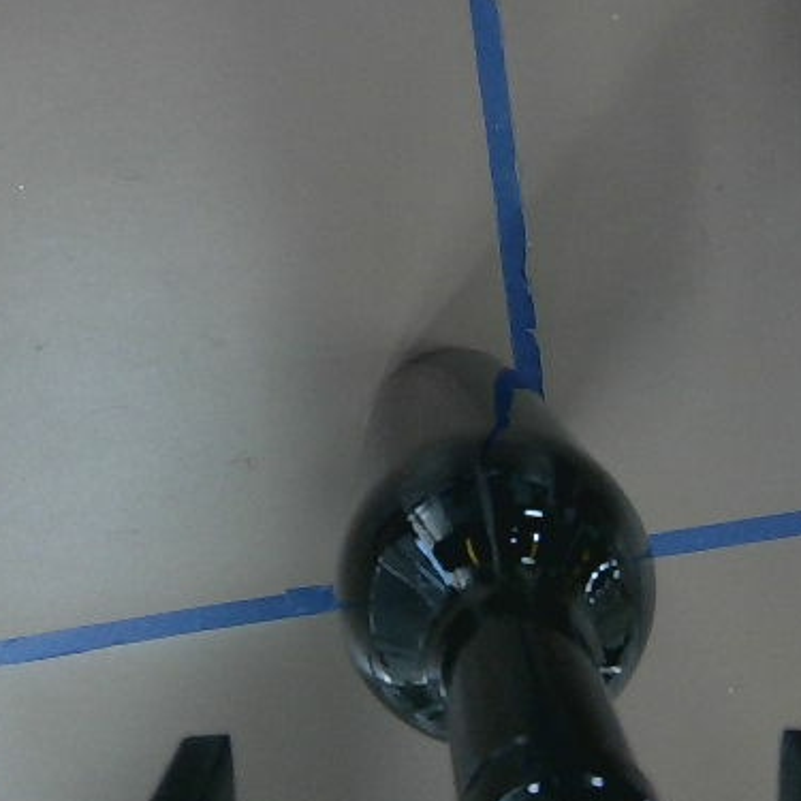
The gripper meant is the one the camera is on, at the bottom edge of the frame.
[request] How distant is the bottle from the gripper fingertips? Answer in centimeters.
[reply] The fingertips are 4.2 cm from the bottle.
